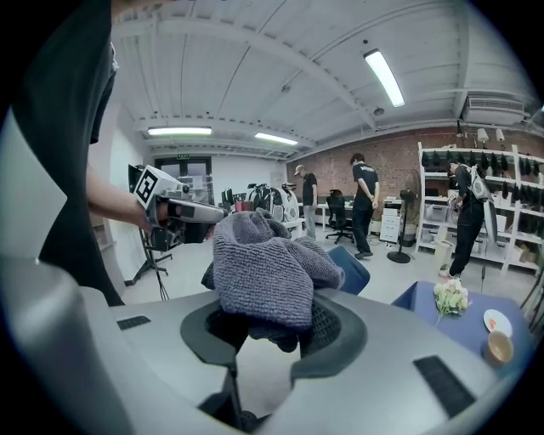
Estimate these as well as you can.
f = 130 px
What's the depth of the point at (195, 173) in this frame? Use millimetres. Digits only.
3949
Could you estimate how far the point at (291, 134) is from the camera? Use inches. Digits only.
142.2
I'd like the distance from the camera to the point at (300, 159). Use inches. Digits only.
196.8
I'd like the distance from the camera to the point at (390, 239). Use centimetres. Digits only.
227.5
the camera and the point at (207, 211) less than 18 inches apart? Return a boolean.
true
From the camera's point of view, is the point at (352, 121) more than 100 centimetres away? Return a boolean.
true
